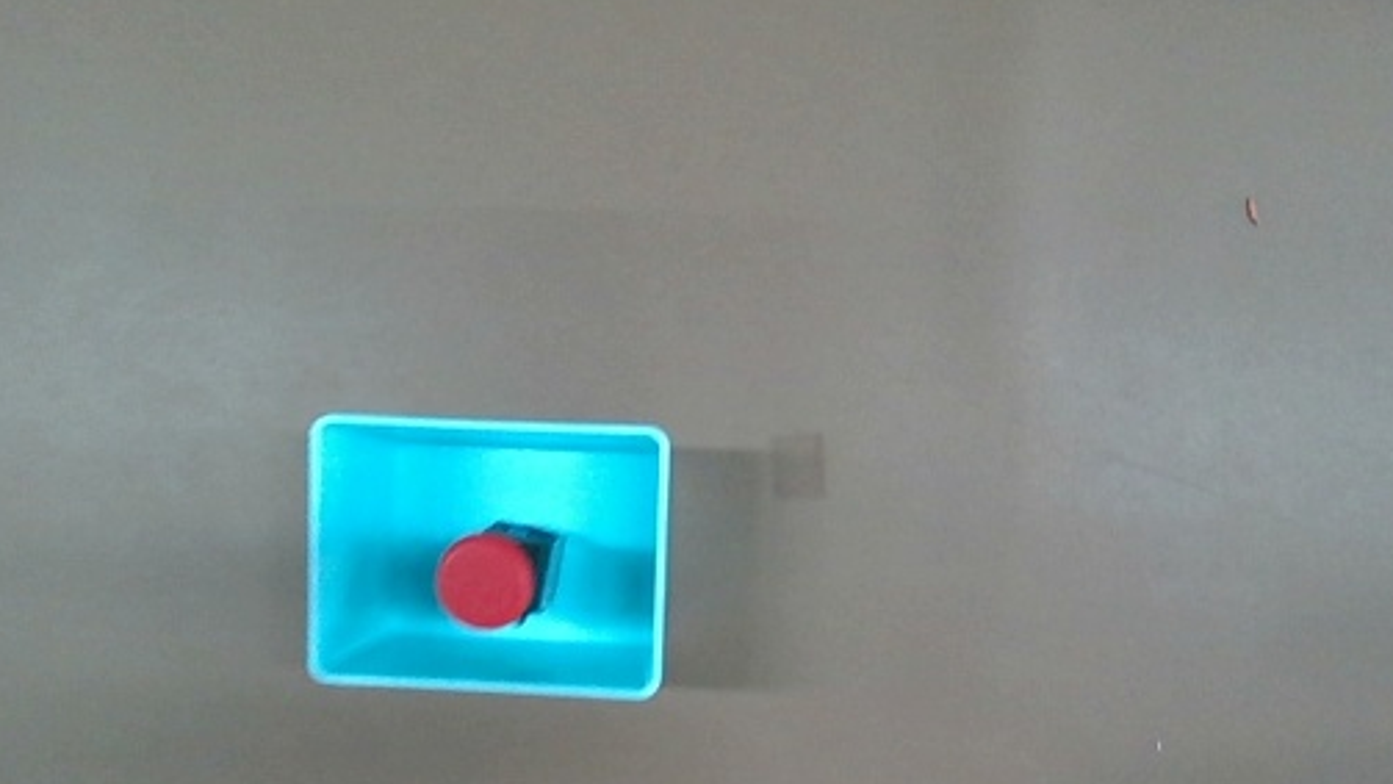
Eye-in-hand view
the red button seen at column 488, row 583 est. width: 4.0 centimeters.
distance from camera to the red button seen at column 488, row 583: 42.5 centimeters.
